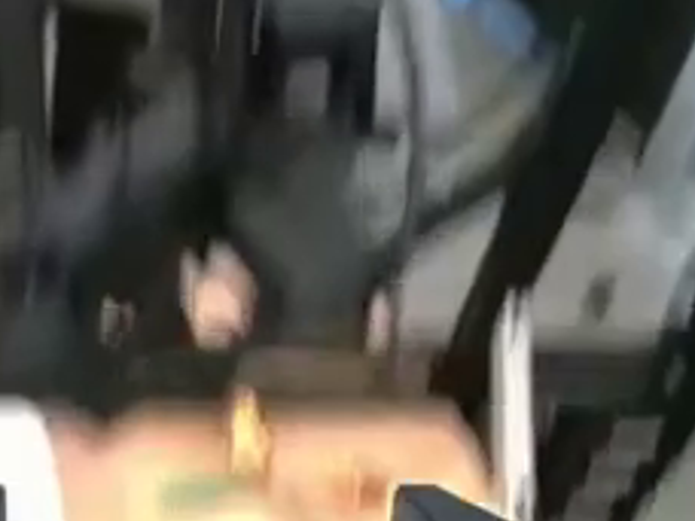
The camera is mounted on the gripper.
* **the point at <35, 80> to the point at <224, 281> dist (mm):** 205
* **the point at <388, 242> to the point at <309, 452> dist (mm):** 357
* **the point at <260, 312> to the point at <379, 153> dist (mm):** 80
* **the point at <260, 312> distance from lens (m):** 0.42
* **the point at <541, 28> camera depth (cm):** 70
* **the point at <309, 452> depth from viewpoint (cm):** 73
